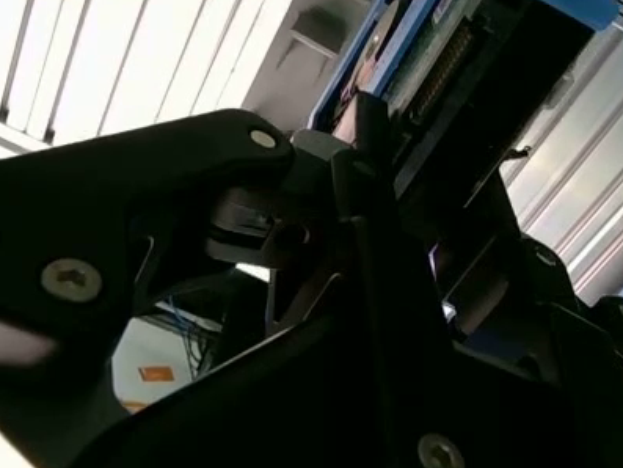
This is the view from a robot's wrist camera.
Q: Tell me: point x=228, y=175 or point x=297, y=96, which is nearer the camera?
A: Point x=228, y=175
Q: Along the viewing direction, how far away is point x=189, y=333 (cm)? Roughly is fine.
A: Approximately 155 cm
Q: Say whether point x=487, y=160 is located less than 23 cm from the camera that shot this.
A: Yep
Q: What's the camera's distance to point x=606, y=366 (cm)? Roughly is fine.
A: Approximately 9 cm
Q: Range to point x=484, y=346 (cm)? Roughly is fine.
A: Approximately 12 cm
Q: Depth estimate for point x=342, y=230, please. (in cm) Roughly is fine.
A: Approximately 10 cm
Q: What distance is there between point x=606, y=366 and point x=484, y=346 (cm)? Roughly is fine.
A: Approximately 3 cm
